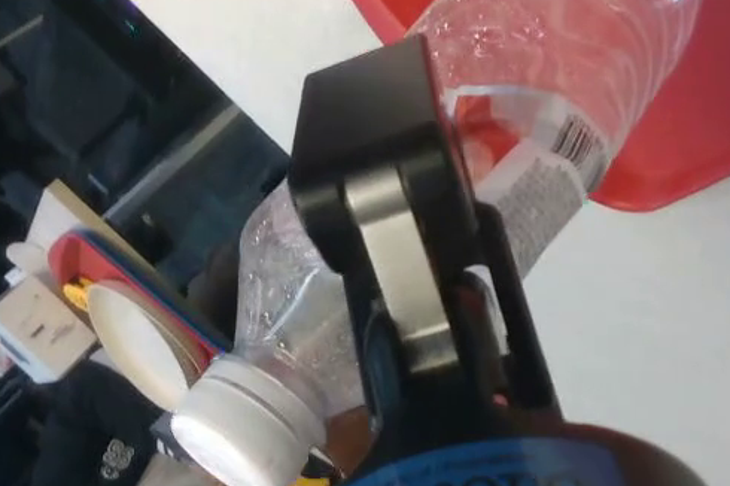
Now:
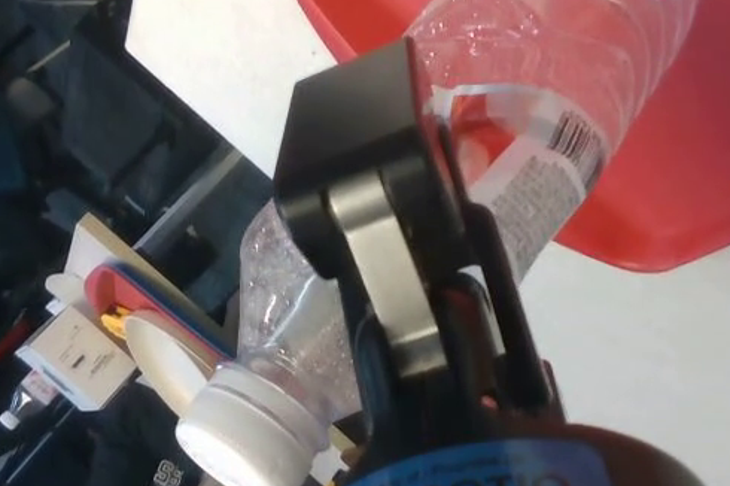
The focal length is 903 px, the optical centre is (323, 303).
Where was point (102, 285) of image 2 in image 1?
[66, 253]
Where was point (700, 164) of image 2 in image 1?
[696, 103]
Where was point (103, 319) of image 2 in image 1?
[65, 289]
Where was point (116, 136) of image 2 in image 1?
[85, 109]
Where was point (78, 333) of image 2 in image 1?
[38, 302]
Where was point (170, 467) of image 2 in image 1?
[120, 446]
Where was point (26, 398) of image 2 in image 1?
out of view
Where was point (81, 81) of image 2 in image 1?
[52, 51]
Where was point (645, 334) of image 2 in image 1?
[626, 282]
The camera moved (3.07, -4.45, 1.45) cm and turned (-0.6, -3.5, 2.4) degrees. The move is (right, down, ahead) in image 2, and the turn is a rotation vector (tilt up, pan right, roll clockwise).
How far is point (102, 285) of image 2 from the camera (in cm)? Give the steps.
Match in image 1: (66, 253)
Lens distortion: small
With the camera's turn undone = (66, 253) rotated by (0.6, 3.5, -2.4) degrees = (123, 254)
Parallax in y = 254 − 285 = -31 px
Pixels from centre = 254 − 303 = -49 px
Depth = (focal length × move down − pixels from centre × move ahead) ÷ parallax = (903 × (-4.45) − (-49) × 1.45) ÷ (-31) = (-4018.35 − (-71.05)) ÷ (-31) = -3947.3 ÷ (-31) = 127.3 cm
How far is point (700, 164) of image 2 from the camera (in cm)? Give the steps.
Match in image 1: (696, 103)
Lens distortion: small
With the camera's turn undone = (696, 103) rotated by (0.6, 3.5, -2.4) degrees = (754, 70)
Parallax in y = 70 − 164 = -94 px
Pixels from centre = 70 − 303 = -233 px
Depth = (focal length × move down − pixels from centre × move ahead) ÷ parallax = (903 × (-4.45) − (-233) × 1.45) ÷ (-94) = (-4018.35 − (-337.85)) ÷ (-94) = -3680.5 ÷ (-94) = 39.2 cm
